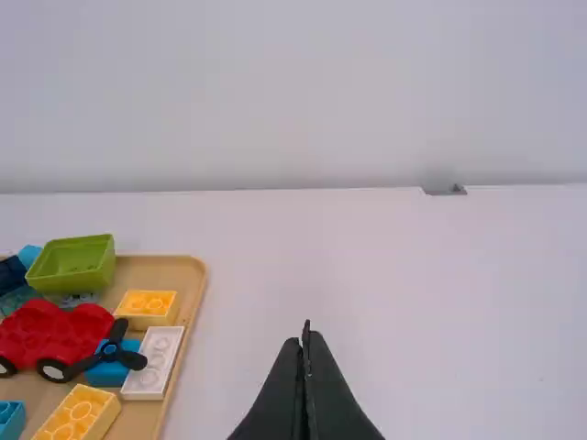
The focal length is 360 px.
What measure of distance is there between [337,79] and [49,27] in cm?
38.2

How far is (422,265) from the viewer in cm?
41.3

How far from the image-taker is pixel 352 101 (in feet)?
1.727

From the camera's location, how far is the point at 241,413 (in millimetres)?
269

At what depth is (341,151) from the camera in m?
0.567

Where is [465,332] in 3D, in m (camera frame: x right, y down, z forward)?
(0.154, 0.102, 0.333)

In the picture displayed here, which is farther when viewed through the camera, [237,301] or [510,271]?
[510,271]

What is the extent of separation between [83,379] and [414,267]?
338mm

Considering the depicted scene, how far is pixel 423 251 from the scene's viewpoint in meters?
0.436

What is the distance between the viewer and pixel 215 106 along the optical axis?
522 mm

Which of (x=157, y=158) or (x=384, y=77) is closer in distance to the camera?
(x=384, y=77)

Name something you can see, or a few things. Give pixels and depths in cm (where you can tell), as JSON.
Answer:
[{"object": "flat white studded plate", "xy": [154, 364], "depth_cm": 28.6}, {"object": "yellow brick", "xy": [147, 304], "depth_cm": 32.8}, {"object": "black propeller", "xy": [112, 351], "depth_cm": 27.8}, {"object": "lime-green open box", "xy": [72, 266]}]

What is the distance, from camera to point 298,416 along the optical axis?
0.062 m

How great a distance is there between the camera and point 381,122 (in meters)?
0.545

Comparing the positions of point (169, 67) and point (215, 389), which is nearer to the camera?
point (215, 389)

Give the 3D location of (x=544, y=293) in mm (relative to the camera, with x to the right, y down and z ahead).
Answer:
(256, 74, 374)

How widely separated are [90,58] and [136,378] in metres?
0.428

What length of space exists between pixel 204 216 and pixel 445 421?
37.2cm
